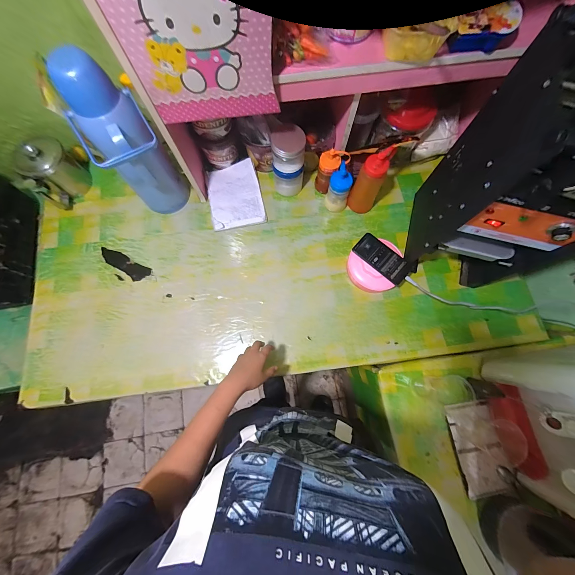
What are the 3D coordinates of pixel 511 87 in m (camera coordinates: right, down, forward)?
(0.392, -0.351, 0.444)

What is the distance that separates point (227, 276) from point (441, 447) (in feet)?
2.338

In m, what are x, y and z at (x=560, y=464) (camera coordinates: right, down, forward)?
(0.571, 0.370, 0.529)

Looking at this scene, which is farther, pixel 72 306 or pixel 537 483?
pixel 72 306

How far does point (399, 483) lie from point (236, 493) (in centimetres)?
15.0

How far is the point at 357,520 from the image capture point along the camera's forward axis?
0.195 metres

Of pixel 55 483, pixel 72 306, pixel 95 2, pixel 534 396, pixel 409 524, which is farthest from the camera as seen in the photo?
pixel 55 483

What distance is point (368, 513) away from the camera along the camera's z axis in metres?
0.202

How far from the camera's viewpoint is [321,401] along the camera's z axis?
1.331 metres

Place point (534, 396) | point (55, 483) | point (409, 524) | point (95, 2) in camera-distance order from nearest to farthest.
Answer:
1. point (409, 524)
2. point (95, 2)
3. point (534, 396)
4. point (55, 483)

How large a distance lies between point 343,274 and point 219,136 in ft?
1.676

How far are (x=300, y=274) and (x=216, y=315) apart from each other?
26.1cm

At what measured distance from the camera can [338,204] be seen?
2.486 ft

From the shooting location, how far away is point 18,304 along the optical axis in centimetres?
77.3

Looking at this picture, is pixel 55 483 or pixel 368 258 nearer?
pixel 368 258

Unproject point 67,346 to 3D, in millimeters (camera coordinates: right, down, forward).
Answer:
(-619, 167, 712)

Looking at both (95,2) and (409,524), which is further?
(95,2)

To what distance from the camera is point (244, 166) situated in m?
0.815

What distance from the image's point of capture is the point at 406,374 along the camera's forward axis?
0.675 meters

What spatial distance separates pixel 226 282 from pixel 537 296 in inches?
37.82

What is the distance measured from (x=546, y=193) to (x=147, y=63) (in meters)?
0.638

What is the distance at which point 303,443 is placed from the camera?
34.6 centimetres

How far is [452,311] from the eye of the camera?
69.0 centimetres
